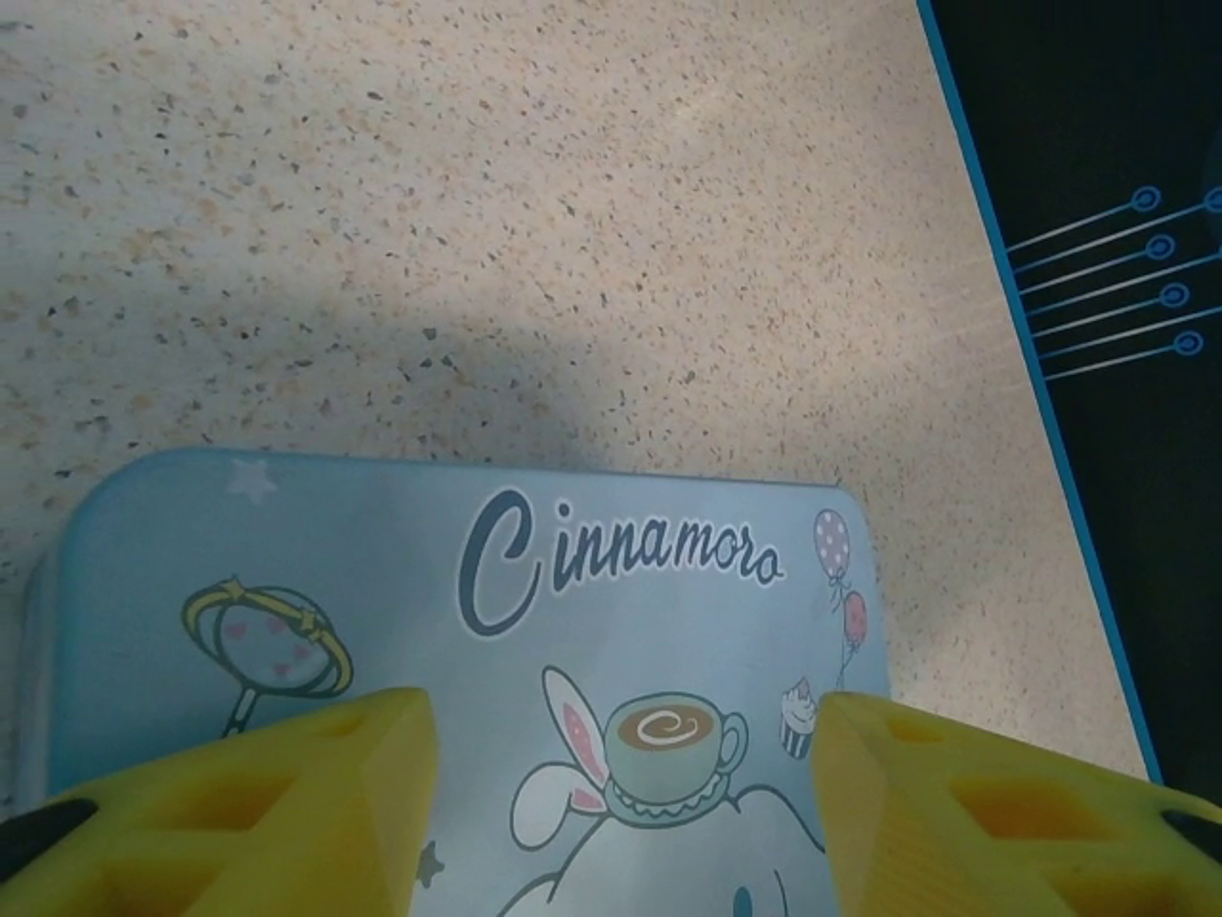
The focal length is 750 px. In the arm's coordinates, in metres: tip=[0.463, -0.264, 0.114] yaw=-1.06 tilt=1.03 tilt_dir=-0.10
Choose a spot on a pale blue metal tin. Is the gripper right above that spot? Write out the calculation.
Pale blue metal tin: at (174, 537)
Where the gripper would land: (540, 726)
Error right in the image: about -0.049 m
Error up in the image: about 0.021 m
Image right, in the arm's axes = (cos(yaw), sin(yaw)) = (cos(-1.06), sin(-1.06)) = (0.489, -0.872)
Image up, in the arm's axes = (-sin(yaw), cos(yaw)) = (0.872, 0.489)
Move = error right * image right + error up * image up = -0.049 * (0.489, -0.872) + 0.021 * (0.872, 0.489) = (-0.006, 0.053) m
New position = tip + move = (0.463, -0.264) + (-0.006, 0.053) = (0.457, -0.211) m
Distance to move = sqrt((-0.006)^2 + 0.053^2) = 0.053 m
Lined up (within 0.02 m)? 0.053 >= 0.02, so no
